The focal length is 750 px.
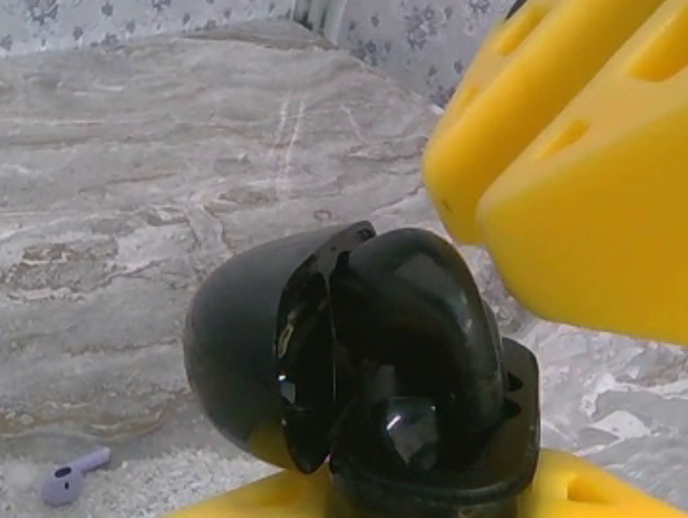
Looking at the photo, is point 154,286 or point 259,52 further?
point 259,52

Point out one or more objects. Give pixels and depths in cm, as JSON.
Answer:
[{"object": "glossy hump", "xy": [422, 329], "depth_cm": 6.6}]

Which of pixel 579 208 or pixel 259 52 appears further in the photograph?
pixel 259 52

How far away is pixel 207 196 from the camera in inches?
19.81

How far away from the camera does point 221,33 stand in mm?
716

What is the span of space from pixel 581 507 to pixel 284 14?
2.727 ft

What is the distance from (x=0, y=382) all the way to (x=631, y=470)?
0.318m

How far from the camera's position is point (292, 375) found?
2.53 inches

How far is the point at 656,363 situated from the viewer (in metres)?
0.477

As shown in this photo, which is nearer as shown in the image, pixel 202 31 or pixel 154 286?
pixel 154 286

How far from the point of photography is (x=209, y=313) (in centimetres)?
6.8

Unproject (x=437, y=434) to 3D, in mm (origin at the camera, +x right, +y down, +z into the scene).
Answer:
(8, 15, 66)

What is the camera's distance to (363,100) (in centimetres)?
67.8

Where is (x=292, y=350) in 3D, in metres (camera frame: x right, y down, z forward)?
(-0.004, 0.008, 0.065)

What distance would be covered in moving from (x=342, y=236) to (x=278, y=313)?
1.3 centimetres

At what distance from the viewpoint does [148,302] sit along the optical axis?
0.415 meters

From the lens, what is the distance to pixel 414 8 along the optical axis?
2.564 feet

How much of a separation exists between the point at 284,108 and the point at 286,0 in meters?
0.255
